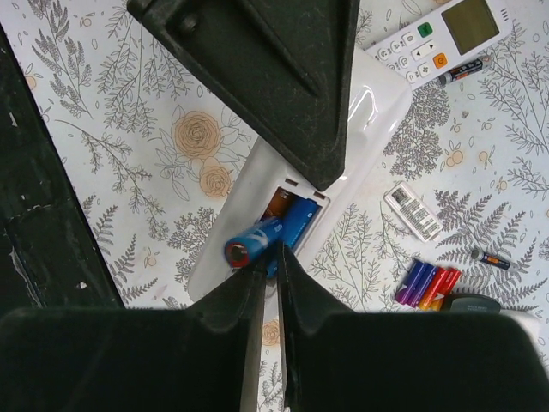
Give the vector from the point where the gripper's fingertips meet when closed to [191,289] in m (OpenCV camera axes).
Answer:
(-0.037, 0.018, 0.008)

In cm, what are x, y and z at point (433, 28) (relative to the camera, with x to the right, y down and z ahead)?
(12.3, -14.0, 25.9)

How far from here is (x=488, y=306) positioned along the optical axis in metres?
0.292

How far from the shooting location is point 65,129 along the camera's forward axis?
0.897 ft

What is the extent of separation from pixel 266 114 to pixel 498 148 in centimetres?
27.5

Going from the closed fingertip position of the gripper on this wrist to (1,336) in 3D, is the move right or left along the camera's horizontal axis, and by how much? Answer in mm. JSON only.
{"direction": "left", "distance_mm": 25}

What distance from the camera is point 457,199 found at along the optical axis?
30.2 centimetres

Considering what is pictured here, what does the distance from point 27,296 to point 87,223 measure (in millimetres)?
84

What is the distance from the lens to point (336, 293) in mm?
91

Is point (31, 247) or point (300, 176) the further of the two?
point (31, 247)

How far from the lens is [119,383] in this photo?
31mm

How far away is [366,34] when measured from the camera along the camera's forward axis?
0.277 meters

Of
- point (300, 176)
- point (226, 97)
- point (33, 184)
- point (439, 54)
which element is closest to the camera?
point (226, 97)

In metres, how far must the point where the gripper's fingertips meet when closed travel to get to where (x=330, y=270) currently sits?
0.168

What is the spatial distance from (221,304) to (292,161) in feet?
0.197

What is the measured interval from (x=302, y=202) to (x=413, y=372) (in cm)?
11.1

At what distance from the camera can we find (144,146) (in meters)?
0.280

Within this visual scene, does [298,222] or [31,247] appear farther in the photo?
[31,247]

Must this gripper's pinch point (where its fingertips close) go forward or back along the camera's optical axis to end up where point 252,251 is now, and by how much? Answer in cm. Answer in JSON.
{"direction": "back", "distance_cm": 2.6}

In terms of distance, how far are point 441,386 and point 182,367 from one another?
0.032 metres

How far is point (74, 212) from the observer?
0.287 meters

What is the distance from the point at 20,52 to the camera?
263 mm

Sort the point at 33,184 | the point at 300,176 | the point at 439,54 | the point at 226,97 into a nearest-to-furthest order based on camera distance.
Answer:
the point at 226,97 → the point at 300,176 → the point at 439,54 → the point at 33,184

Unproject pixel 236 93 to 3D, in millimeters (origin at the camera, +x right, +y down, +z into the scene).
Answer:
(-12, -37, 107)

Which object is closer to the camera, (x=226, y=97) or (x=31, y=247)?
(x=226, y=97)

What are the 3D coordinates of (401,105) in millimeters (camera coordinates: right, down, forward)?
(49, -41, 130)

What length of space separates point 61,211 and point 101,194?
0.039 metres
